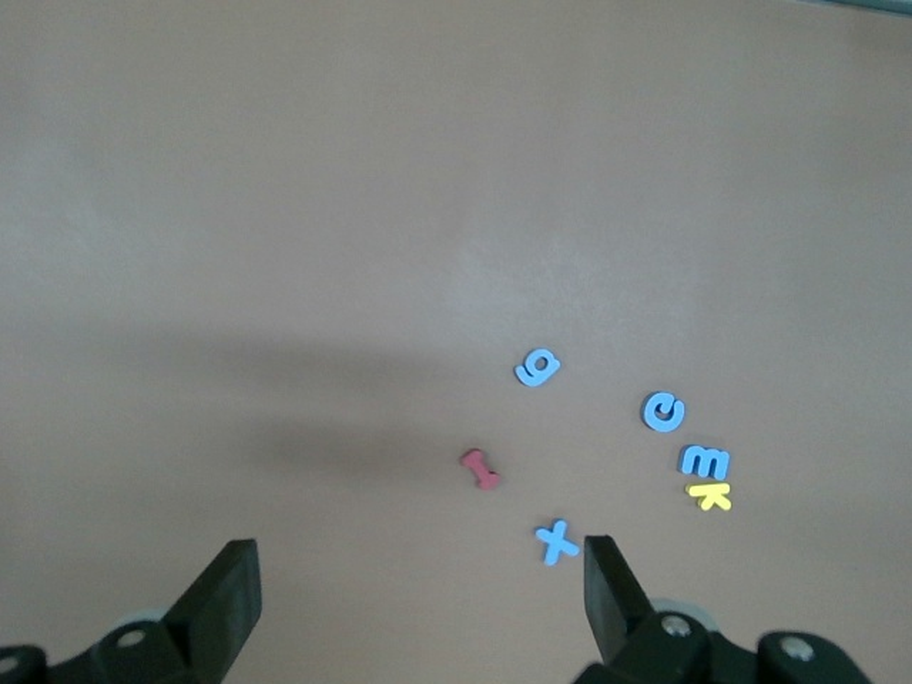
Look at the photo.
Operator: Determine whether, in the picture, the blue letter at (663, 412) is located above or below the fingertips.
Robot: above
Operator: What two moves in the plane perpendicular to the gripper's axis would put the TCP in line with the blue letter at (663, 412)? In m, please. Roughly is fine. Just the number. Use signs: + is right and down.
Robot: [0.18, 0.03]
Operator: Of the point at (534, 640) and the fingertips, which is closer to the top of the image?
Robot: the fingertips
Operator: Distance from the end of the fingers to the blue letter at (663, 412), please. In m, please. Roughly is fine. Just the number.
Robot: 0.33
